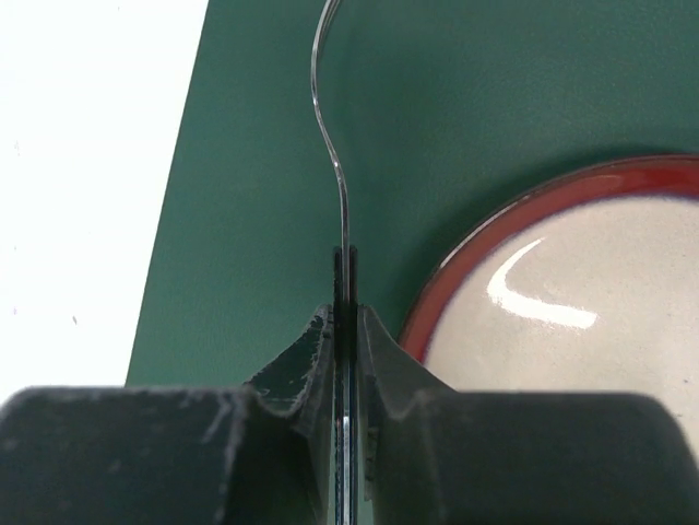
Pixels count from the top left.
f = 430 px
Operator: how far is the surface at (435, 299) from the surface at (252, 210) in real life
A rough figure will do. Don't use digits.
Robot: Ninety-three millimetres.
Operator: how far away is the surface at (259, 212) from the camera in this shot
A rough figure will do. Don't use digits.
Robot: Two hundred millimetres.
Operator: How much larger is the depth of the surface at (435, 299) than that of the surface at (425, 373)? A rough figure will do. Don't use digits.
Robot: Ninety millimetres.
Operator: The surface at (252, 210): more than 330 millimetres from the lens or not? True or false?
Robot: False.
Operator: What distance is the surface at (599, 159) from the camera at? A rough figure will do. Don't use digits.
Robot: One hundred seventy-seven millimetres.
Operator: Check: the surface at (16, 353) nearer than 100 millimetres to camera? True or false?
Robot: False.
